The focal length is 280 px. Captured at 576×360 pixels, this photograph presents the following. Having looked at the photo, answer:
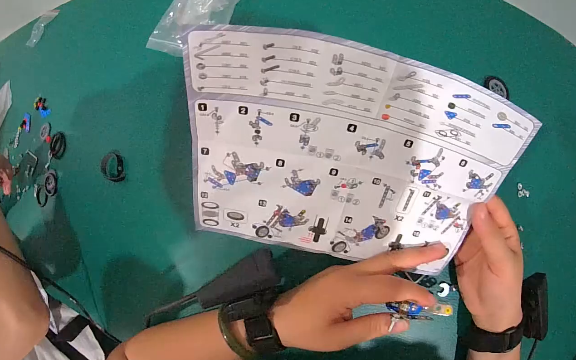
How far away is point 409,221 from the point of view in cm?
20.8

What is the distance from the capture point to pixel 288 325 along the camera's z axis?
7.85 inches

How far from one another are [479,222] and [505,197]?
116 millimetres

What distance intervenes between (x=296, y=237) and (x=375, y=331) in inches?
3.93

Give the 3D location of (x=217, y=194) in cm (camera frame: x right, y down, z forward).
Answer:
(-5.4, 1.1, 21.0)

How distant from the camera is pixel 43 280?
0.30 metres

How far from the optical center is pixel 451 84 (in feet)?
0.45

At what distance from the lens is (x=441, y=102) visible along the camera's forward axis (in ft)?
0.48

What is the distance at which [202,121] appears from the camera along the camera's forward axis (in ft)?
0.57

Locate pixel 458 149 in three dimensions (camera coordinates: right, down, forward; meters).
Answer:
(0.116, -0.023, 0.164)

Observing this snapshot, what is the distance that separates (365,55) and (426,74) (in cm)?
3.7

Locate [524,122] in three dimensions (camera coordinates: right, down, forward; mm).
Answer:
(158, -43, 133)

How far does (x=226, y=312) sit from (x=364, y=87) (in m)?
0.20

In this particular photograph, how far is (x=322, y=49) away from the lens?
0.14m

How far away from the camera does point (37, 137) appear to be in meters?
0.35

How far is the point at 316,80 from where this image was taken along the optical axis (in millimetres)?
152
